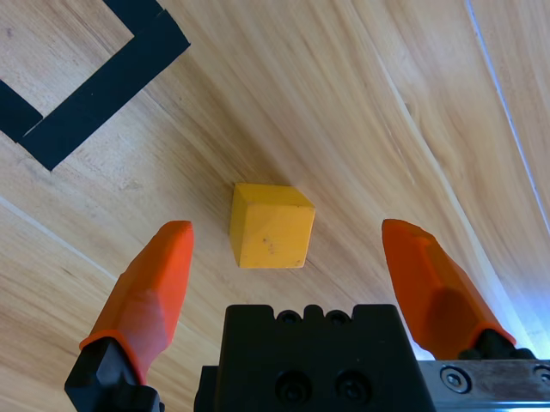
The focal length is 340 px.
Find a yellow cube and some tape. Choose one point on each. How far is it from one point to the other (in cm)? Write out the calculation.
Yellow cube: at (271, 225), depth ~ 18.7 cm
Tape: at (94, 93), depth ~ 17.4 cm
Offset in the image plane ~ 11.5 cm
Depth offset = 18.7 - 17.4 = 1.3 cm
Total distance = sqrt(offset in the image plane**2 + depth offset**2) = sqrt(11.5**2 + 1.3**2) = 11.6 cm
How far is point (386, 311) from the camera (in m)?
0.081
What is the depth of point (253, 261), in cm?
19.2
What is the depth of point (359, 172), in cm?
23.6
